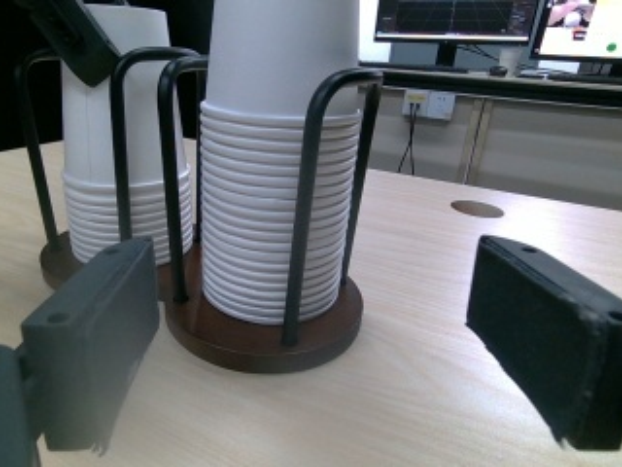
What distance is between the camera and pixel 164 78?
175mm

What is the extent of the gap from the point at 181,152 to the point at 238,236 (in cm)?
8.7

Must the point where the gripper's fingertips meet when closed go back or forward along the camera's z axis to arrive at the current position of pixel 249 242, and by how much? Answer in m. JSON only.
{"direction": "forward", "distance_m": 0.074}

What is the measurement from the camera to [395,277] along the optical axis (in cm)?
28.5

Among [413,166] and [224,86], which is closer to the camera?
[224,86]

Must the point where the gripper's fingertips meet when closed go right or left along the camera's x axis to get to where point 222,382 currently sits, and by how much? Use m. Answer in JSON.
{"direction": "left", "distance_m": 0.039}

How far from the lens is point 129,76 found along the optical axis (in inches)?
8.09

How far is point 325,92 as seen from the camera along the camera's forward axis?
5.92 inches

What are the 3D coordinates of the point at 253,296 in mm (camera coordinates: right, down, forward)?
(-27, 30, 198)

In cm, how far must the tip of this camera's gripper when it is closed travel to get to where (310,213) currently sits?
5.5

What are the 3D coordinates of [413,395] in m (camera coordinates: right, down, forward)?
(0.044, 0.071, 0.188)

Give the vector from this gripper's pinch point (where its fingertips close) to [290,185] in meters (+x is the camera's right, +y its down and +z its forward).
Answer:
(-0.009, -0.026, 0.065)

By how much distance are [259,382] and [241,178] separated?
90 millimetres

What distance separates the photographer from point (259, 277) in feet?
0.634

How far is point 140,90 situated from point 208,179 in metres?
0.068

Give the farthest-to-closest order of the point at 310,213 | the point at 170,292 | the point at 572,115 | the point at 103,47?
the point at 572,115 > the point at 170,292 > the point at 103,47 > the point at 310,213

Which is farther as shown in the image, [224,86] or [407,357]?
[407,357]

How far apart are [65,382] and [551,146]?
5.540 feet

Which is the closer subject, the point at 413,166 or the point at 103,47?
the point at 103,47

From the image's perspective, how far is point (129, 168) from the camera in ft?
0.718

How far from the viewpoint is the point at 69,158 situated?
221 millimetres

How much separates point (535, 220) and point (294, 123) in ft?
1.086

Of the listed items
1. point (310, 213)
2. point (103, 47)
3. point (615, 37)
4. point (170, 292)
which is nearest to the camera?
point (310, 213)

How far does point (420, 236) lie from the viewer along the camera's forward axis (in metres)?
0.354

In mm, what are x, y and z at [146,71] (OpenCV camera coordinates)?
(-84, -83, 210)

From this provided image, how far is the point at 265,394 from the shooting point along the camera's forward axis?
7.06 inches

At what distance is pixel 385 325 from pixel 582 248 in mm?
223
